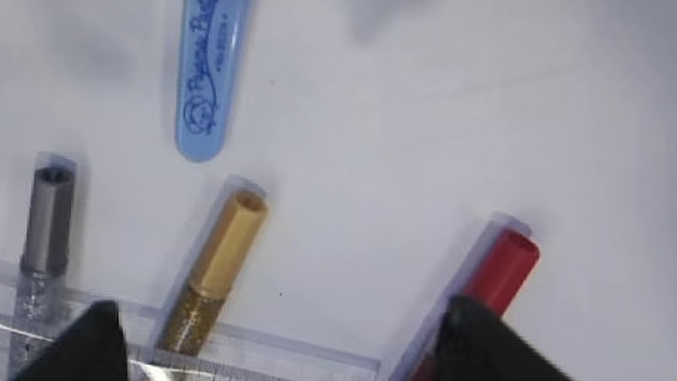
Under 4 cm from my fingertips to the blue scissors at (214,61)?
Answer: No.
